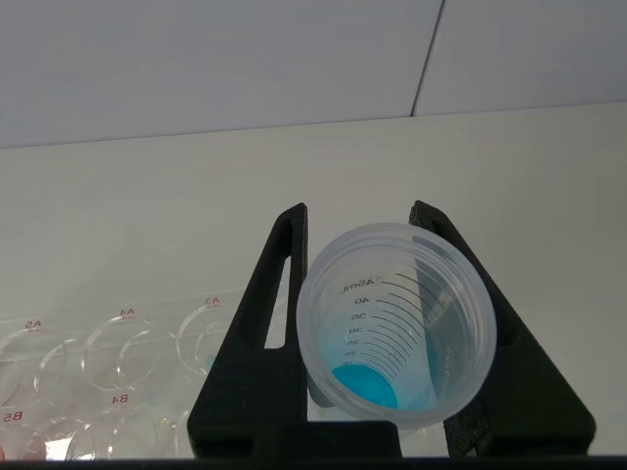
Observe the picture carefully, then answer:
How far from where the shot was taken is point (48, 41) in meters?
0.281

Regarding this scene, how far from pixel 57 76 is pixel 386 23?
0.241 metres

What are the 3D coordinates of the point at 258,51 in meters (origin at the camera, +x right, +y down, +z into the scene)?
(-0.041, -0.137, 0.315)

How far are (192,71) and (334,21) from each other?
0.112m

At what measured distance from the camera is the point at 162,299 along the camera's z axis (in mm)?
279

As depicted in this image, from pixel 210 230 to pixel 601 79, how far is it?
15.60 inches

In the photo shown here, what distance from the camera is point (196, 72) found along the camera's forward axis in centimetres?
31.9

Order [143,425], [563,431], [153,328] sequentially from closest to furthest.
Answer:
[563,431]
[143,425]
[153,328]

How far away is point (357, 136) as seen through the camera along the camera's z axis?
14.85 inches

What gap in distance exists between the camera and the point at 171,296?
11.05 inches

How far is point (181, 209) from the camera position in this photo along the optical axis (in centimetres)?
32.4

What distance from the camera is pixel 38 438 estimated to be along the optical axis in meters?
0.226

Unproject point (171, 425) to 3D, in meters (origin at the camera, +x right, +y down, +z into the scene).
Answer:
(-0.078, 0.105, 0.234)

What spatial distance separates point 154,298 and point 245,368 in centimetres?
22.5

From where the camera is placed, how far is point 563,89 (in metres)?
0.400

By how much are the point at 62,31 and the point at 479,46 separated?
12.21 inches

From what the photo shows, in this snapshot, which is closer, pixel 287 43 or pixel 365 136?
pixel 287 43

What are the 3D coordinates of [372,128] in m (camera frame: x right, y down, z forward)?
(0.055, -0.097, 0.384)

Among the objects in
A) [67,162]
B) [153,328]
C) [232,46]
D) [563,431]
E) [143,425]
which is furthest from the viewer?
[67,162]

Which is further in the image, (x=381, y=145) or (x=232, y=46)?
(x=381, y=145)

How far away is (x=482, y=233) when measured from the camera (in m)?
0.325

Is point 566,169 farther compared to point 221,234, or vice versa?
point 566,169
